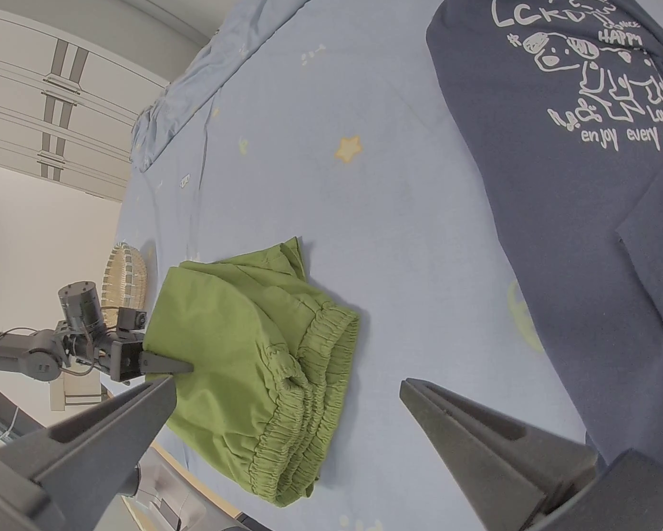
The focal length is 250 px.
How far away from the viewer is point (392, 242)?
220 millimetres

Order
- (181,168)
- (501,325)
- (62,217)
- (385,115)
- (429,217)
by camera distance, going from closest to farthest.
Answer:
(501,325) → (429,217) → (385,115) → (181,168) → (62,217)

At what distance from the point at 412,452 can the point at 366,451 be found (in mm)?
41

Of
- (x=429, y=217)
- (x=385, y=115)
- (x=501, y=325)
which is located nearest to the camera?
(x=501, y=325)

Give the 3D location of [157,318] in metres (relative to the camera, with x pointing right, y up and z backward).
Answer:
(-0.226, -0.071, -0.270)

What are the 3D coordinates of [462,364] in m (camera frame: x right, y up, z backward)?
(0.099, -0.071, -0.170)

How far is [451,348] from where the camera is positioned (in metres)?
0.18

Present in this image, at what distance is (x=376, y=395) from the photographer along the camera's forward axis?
19.9cm

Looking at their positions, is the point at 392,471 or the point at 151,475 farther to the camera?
the point at 151,475

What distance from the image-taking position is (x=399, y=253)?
0.703ft

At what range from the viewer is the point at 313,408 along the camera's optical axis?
199mm

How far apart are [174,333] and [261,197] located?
219 millimetres

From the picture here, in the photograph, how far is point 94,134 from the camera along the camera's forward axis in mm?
1028

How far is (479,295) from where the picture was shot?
17.4 centimetres

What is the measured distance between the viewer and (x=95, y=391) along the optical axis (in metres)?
2.05

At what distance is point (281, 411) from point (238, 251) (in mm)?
224

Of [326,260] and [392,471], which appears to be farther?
[326,260]

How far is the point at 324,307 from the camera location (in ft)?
0.73

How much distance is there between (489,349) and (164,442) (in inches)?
22.94

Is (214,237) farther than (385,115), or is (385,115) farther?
(214,237)

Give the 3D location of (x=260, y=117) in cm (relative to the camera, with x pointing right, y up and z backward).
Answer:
(-11.6, 26.0, -38.1)

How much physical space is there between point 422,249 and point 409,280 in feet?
0.09

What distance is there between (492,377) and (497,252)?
8.8 centimetres
